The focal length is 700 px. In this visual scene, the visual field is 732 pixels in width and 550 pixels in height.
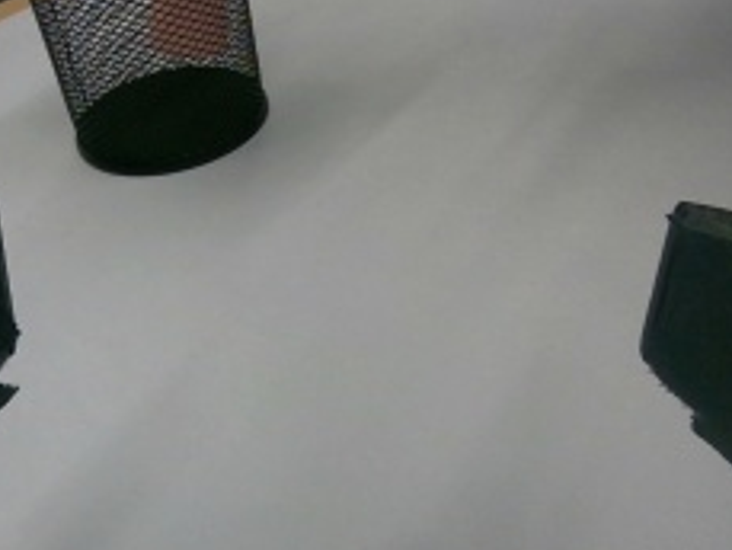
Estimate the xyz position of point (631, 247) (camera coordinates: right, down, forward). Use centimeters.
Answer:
(7.8, -0.8, 21.7)

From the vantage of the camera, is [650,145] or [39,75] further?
[39,75]

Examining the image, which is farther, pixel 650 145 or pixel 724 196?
pixel 650 145

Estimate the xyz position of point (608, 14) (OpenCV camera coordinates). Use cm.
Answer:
(11.5, -12.5, 34.5)

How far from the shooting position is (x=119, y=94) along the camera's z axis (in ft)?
0.81

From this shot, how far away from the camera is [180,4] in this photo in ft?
0.77

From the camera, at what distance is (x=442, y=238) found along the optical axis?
226 millimetres

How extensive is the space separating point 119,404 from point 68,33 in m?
0.14

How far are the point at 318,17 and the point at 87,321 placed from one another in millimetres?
234

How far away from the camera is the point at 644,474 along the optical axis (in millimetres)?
160

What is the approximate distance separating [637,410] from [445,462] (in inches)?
1.87

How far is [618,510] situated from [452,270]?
83 millimetres

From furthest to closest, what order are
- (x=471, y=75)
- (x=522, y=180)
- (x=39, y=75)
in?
1. (x=39, y=75)
2. (x=471, y=75)
3. (x=522, y=180)

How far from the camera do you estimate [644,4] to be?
0.35m

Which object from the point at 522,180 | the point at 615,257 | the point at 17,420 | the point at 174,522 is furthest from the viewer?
the point at 522,180

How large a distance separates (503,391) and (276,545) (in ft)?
0.22

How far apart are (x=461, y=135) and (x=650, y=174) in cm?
6.7

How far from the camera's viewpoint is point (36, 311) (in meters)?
0.21

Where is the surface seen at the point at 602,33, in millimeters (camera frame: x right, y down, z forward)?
(107, -111, 330)

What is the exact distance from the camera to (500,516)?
6.05 inches

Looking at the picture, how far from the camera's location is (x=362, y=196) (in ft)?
0.80

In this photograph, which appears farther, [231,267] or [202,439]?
[231,267]

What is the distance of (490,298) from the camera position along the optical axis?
8.03 inches
